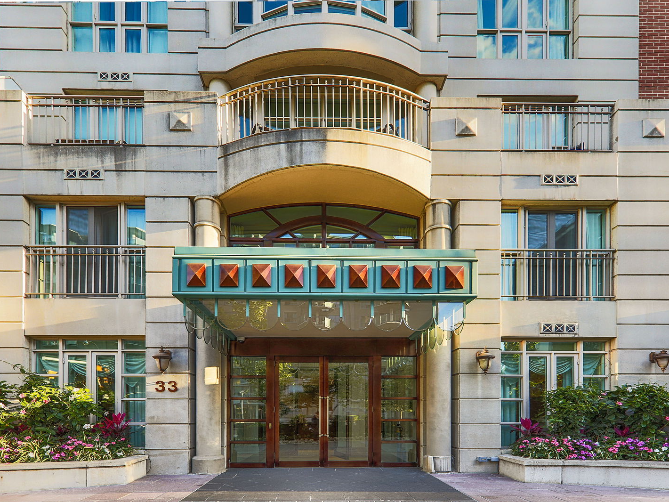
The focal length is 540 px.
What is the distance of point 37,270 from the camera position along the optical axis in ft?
36.8

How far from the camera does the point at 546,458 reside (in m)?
9.99

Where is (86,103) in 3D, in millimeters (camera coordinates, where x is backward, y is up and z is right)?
(-12155, 3324, -5577)

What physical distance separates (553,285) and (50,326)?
10.5 metres

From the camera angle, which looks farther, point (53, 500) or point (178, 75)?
point (178, 75)

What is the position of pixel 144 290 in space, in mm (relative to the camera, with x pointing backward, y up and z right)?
(-11311, -822, -3971)

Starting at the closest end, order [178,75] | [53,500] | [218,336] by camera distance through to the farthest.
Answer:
1. [53,500]
2. [218,336]
3. [178,75]

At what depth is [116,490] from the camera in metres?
8.96

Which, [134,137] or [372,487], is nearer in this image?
[372,487]

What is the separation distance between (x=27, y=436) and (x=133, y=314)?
280cm

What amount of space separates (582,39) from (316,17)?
6.48m

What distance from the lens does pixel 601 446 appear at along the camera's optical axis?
33.1ft

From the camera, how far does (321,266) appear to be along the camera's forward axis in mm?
8560

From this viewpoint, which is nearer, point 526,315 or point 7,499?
point 7,499

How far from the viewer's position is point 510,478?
10142 millimetres

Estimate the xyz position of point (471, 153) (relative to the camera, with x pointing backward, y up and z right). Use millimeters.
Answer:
(-11449, 2051, 2875)

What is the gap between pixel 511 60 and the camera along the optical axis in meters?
13.2

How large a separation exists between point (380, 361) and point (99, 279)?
245 inches

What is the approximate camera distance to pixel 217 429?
10.8 meters

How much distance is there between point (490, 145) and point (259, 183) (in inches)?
193

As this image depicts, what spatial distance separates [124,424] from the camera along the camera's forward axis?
417 inches

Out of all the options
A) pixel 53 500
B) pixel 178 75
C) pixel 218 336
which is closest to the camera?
pixel 53 500

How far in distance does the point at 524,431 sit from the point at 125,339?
8225mm
